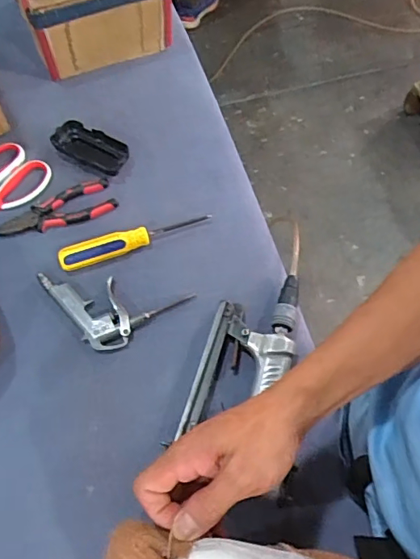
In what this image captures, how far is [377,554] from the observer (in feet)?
1.536

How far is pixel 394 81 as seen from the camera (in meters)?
1.742

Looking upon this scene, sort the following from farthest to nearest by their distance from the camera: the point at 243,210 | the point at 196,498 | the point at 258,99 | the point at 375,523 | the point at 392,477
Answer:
the point at 258,99, the point at 243,210, the point at 375,523, the point at 392,477, the point at 196,498

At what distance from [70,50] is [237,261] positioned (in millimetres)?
418

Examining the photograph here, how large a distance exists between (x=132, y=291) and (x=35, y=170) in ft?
0.760

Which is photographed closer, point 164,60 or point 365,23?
point 164,60

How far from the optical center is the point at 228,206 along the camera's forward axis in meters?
0.665

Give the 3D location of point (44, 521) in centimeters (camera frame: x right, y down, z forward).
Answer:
(-16.9, 24.5, 51.1)

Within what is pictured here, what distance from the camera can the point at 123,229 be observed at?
64.2 centimetres

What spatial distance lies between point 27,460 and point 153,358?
168 mm

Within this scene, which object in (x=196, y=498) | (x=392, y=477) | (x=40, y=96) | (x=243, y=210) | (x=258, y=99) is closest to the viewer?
(x=196, y=498)

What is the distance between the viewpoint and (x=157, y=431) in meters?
0.556

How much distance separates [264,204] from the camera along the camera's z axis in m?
1.532

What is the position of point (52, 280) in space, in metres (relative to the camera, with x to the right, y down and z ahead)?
(-0.198, 0.000, 0.612)

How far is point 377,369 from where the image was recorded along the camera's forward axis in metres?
0.364

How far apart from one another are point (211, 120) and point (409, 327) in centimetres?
50.1

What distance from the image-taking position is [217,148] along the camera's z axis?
0.719 m

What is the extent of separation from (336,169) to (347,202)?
0.424ft

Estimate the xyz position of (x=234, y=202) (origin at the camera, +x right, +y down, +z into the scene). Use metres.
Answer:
(0.034, -0.108, 0.669)

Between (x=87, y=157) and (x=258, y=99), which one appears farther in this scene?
(x=258, y=99)

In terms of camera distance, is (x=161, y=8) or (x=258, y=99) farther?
(x=258, y=99)

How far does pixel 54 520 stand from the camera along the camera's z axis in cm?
51.2

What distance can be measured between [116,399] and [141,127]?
395mm
